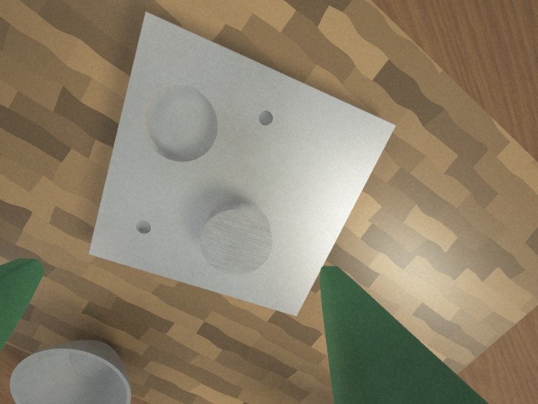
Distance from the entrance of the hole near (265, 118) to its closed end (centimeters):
0.7 centimeters
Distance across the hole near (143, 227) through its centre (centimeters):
1.2 centimeters
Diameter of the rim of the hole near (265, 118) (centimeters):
1.0 centimeters
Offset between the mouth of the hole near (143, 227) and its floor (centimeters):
0.5 centimeters
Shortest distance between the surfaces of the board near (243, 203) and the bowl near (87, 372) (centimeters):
8.1 centimeters
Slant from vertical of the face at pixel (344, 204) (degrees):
90°
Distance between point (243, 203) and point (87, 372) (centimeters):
25.1 centimeters
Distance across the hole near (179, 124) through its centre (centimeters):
5.4 centimeters
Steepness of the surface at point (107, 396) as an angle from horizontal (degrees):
51°
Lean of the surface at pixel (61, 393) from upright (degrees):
39°
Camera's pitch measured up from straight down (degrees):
19°
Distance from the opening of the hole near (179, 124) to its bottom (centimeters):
1.1 centimeters
